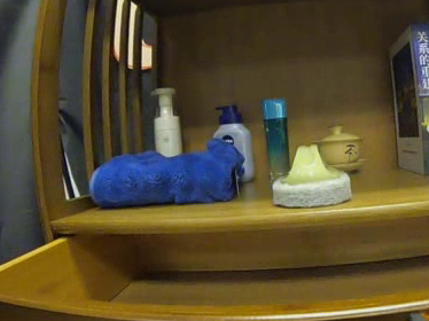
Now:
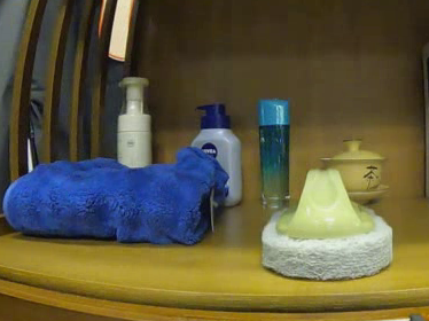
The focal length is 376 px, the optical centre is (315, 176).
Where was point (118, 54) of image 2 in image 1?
[147, 69]
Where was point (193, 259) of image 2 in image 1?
[229, 209]
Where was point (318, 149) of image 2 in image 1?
[310, 134]
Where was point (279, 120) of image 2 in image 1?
[279, 115]
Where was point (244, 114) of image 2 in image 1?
[251, 111]
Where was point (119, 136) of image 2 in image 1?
[157, 135]
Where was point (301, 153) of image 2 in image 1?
[297, 138]
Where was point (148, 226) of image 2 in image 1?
[198, 190]
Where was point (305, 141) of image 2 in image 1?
[300, 129]
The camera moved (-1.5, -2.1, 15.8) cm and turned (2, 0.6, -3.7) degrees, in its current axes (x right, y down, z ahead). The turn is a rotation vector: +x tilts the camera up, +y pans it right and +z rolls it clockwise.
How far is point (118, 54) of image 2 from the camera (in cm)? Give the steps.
In image 1: (147, 69)
Lens distortion: too large to triangulate
Depth by eye: about 47.7 cm
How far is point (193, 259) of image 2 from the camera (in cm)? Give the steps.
In image 1: (229, 209)
Lens distortion: too large to triangulate
Depth by eye: about 24.2 cm
